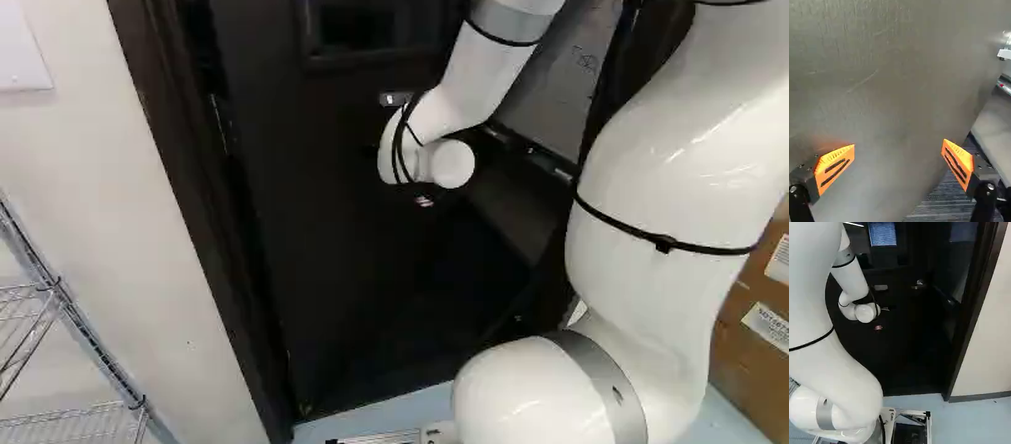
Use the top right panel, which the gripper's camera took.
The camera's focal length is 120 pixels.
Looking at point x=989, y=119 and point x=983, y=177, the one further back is point x=989, y=119.
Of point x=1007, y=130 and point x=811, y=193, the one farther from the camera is point x=1007, y=130.
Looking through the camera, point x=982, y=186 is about 4in away.
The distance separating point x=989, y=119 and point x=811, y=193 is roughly 58in.
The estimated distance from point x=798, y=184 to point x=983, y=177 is 6in.
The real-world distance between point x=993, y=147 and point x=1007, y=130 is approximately 8in.
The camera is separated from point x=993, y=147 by 45in.
